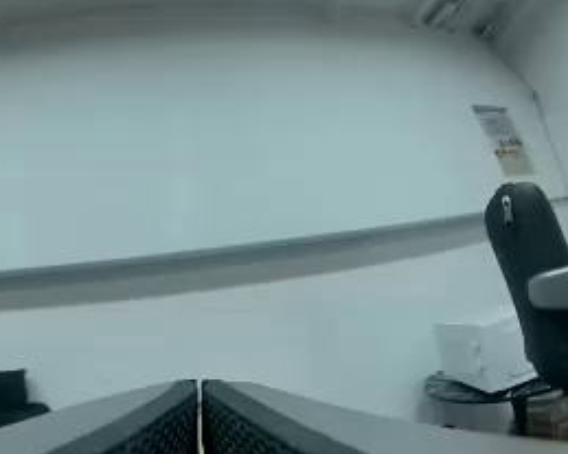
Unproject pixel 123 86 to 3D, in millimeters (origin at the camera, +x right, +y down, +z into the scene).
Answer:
(-822, -757, 1526)

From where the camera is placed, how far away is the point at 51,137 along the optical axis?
1.311 metres

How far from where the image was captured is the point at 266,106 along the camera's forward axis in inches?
68.30

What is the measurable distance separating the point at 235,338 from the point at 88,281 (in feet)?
2.349

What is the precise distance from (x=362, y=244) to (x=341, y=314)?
0.397 m

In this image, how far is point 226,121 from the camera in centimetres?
162.5

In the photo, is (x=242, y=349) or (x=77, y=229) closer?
(x=77, y=229)

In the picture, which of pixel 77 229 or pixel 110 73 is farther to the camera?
pixel 110 73

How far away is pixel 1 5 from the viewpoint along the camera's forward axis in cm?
131.6

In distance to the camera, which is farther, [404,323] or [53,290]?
[404,323]

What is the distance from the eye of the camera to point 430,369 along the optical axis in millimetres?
1688

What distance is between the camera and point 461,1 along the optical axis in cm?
237.9

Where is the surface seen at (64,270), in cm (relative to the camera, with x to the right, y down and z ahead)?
(-93.9, 20.3, 122.5)

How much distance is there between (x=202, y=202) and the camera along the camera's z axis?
142.9 centimetres

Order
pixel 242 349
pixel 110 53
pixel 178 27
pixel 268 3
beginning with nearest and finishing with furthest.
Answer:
pixel 242 349 < pixel 110 53 < pixel 178 27 < pixel 268 3

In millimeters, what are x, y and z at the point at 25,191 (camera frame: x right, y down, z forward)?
(-1147, -155, 1187)

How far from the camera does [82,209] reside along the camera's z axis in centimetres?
125.0

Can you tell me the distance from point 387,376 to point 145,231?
134.3 centimetres

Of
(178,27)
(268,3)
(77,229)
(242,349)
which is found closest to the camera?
(77,229)

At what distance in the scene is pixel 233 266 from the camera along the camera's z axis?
1542 mm

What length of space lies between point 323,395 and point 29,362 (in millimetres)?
1329

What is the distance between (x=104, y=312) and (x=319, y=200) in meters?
1.124

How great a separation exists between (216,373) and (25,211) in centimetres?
111.8
